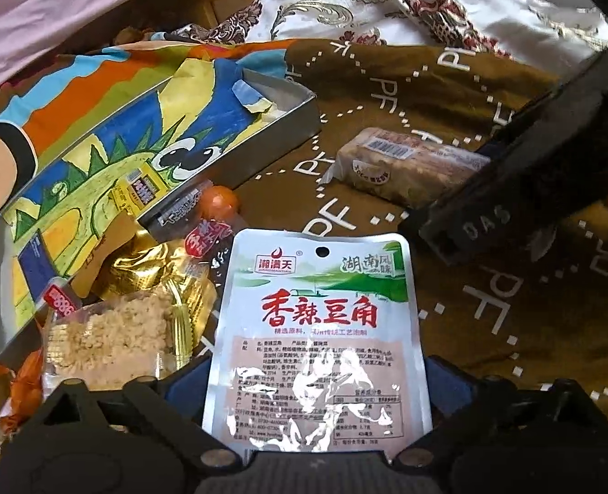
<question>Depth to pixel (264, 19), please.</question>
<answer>16.6 inches</answer>
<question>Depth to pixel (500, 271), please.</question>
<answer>5.7 inches</answer>
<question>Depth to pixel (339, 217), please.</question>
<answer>8.2 inches</answer>
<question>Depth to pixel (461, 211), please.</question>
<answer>4.2 inches</answer>
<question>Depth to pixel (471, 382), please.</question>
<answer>3.8 inches</answer>
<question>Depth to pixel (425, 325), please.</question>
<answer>5.8 inches</answer>
